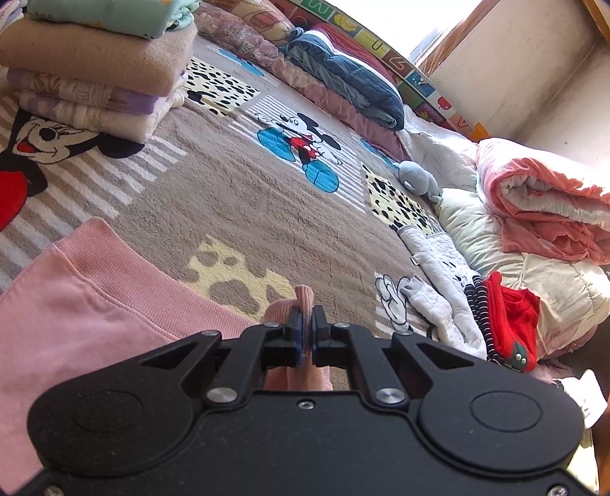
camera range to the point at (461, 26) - 1048 mm
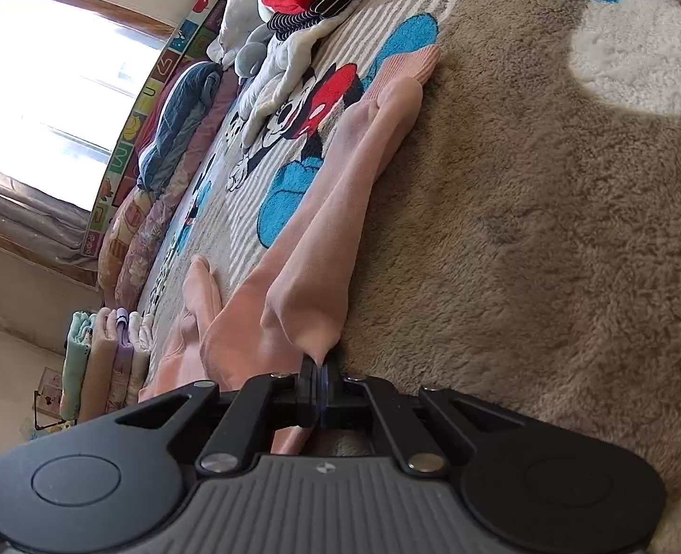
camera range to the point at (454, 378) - 97 mm
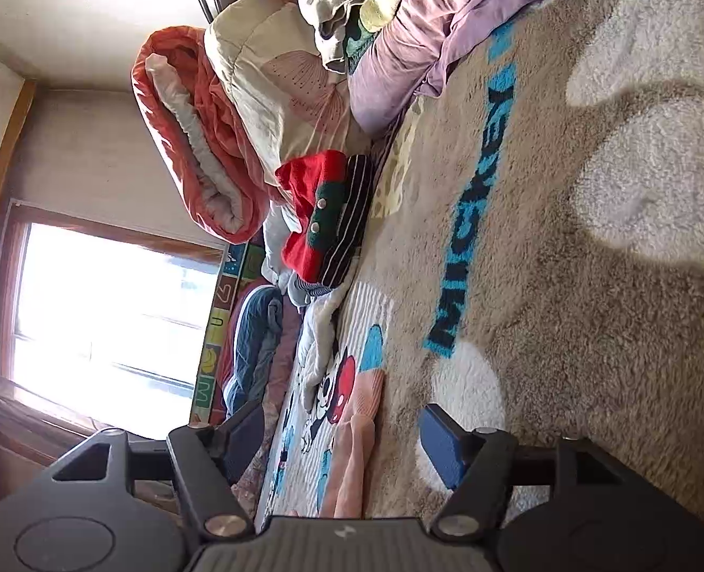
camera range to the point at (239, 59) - 592 mm
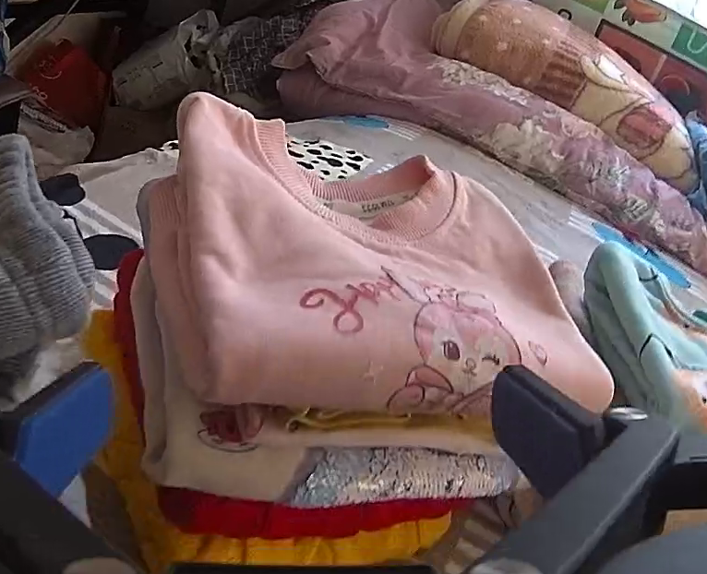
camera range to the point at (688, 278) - 1107 mm
